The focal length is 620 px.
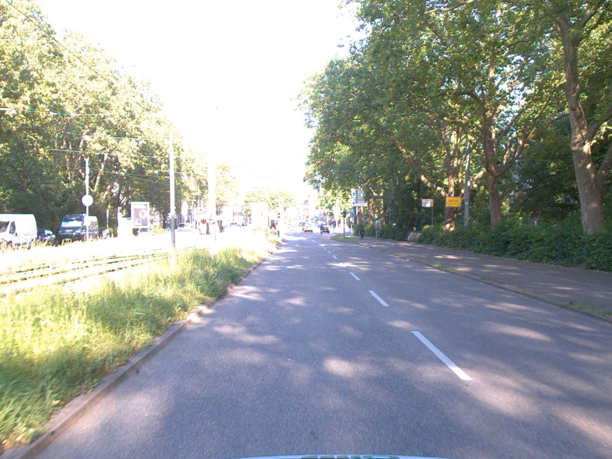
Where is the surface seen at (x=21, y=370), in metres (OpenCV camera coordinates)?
(-2.29, 1.09, 5.03)

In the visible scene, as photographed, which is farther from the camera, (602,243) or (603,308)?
(602,243)

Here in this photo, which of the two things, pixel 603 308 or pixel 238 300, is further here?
pixel 238 300

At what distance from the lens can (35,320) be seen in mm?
5764

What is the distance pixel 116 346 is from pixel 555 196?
170 ft

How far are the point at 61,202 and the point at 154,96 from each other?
18033mm

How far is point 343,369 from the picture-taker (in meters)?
6.68

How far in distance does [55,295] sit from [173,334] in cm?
208

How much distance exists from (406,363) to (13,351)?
13.1ft

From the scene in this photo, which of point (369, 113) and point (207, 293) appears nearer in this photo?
point (207, 293)

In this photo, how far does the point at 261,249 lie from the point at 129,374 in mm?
25406

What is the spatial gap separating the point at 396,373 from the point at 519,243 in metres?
23.5

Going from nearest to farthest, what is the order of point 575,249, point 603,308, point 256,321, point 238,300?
point 256,321
point 603,308
point 238,300
point 575,249

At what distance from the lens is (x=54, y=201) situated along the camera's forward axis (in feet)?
200

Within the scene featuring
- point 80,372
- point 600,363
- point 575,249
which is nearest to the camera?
point 80,372

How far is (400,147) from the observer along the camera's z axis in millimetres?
43183

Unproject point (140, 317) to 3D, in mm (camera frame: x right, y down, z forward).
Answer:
(-2092, 1068, 7885)

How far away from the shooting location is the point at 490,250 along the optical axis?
31445 millimetres

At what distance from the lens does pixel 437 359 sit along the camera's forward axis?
715cm

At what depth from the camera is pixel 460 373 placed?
6537 mm

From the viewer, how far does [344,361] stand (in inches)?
275

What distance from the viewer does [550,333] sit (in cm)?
926

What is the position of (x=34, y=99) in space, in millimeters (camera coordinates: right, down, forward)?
(-17018, -7780, 38982)
